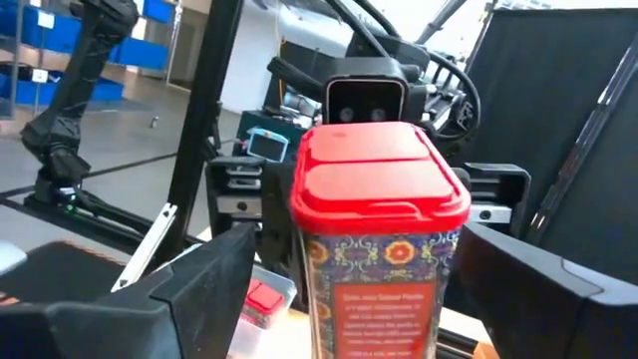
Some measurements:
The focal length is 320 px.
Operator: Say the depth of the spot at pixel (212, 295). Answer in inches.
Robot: It's about 3.0 inches away.
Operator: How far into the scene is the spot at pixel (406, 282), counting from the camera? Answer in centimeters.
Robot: The spot at pixel (406, 282) sits about 9.0 centimeters away.
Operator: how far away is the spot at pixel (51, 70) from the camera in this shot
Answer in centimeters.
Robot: 317.3 centimeters.
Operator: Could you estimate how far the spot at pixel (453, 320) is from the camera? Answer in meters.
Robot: The spot at pixel (453, 320) sits about 0.698 meters away.
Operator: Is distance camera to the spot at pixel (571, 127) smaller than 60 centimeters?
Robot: No
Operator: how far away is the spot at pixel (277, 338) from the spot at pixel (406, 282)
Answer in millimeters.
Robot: 458 millimeters or so.
